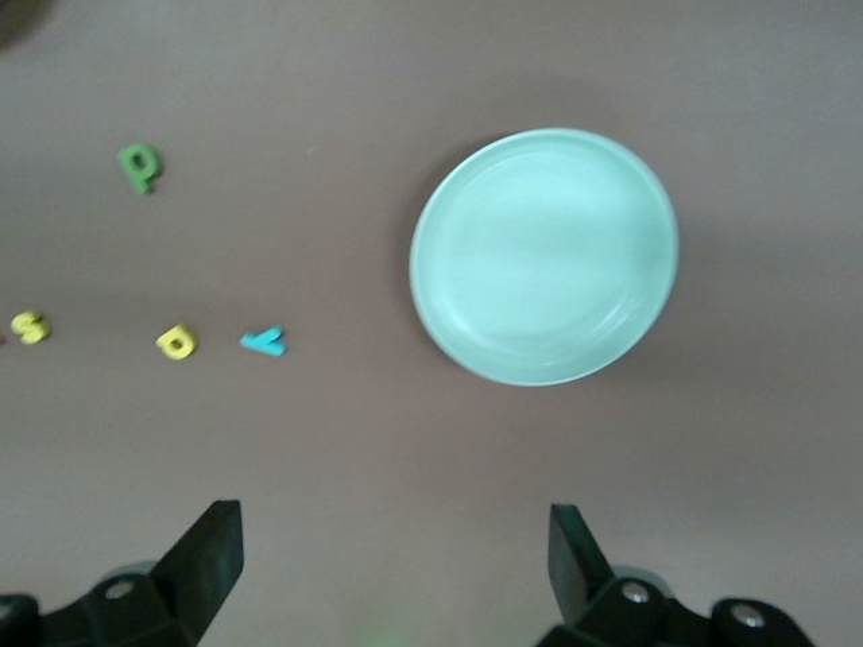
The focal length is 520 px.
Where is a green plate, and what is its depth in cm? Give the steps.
Position in the image: (544, 258)
Edge pixels: (420, 319), (667, 195)
Apparent size = √((667 − 420)² + (319 − 195)²) = 276 px
Physical size ≈ 20.2 cm
Distance from the camera = focal length × physical size ÷ apparent size = 520 × 20.2 ÷ 276 = 38.1 cm
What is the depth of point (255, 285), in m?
0.42
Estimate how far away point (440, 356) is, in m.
0.45
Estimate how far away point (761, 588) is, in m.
0.55
